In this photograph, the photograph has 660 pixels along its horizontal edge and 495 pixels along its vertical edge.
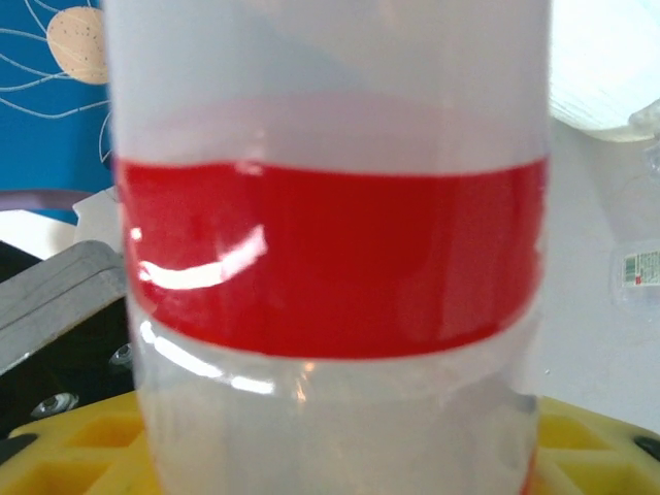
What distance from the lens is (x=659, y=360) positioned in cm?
32.5

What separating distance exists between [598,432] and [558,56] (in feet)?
1.074

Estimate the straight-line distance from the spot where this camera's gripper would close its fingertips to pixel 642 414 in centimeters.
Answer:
35.5

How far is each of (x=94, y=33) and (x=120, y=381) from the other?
63.8 centimetres

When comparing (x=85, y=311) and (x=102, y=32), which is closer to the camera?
(x=85, y=311)

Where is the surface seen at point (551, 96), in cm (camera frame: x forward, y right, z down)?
(36.1, 20.1, -13.6)

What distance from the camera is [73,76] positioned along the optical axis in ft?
1.872

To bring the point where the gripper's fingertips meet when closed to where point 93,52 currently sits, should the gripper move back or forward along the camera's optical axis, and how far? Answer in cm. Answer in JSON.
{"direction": "forward", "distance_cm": 47.9}

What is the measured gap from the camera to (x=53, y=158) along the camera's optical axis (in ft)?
1.846

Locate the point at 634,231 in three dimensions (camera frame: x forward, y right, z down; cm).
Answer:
(37.3, 28.5, -1.5)

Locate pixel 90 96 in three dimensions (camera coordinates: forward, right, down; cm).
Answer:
(57.9, -34.3, -21.8)

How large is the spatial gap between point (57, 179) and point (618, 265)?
668mm

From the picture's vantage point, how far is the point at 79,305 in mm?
87

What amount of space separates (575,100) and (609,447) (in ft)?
1.244

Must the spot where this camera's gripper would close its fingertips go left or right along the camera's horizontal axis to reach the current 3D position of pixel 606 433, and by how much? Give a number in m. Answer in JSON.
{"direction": "right", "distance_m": 0.044}

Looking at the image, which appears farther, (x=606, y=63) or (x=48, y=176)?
(x=48, y=176)

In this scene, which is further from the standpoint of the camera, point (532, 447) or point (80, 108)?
point (80, 108)

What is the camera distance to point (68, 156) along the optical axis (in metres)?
0.570

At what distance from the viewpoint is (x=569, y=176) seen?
17.98 inches

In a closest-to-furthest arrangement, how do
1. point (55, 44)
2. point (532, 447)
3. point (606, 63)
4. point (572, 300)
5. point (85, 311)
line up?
point (532, 447) < point (85, 311) < point (606, 63) < point (572, 300) < point (55, 44)

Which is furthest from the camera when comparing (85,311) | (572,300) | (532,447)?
(572,300)

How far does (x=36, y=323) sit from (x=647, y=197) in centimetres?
46.5

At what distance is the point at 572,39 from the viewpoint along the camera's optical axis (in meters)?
0.291

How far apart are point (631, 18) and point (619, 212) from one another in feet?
0.616

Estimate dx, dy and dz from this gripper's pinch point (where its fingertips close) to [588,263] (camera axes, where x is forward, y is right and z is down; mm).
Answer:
(310, 260, -18)

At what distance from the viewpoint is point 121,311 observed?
0.094 meters

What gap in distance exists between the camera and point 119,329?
0.096m
